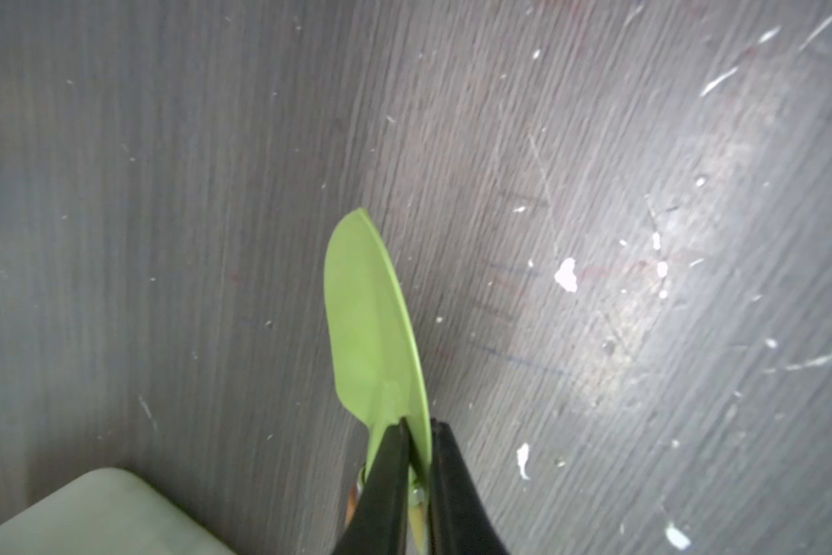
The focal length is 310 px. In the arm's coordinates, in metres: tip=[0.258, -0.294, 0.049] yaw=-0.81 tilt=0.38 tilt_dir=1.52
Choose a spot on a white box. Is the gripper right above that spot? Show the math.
White box: pixel (95, 508)
Going straight down, the gripper lands at: (434, 381)
Offset right in the image ≈ -0.195 m
Offset up in the image ≈ -0.093 m
Image right, in the arm's axes = (cos(yaw), sin(yaw)) = (cos(-0.81), sin(-0.81)) = (0.689, -0.724)
Image up, in the arm's axes = (-sin(yaw), cos(yaw)) = (0.724, 0.689)
Move = offset right × image right + offset up × image up = -0.195 × (0.689, -0.724) + (-0.093) × (0.724, 0.689) = (-0.202, 0.077) m
Goal = tip + move = (0.258, -0.294) + (-0.202, 0.077) = (0.056, -0.217) m
Distance to move = √((-0.202)² + 0.077²) = 0.216 m
Lined up (within 0.02 m)? 0.216 ≥ 0.02, so no
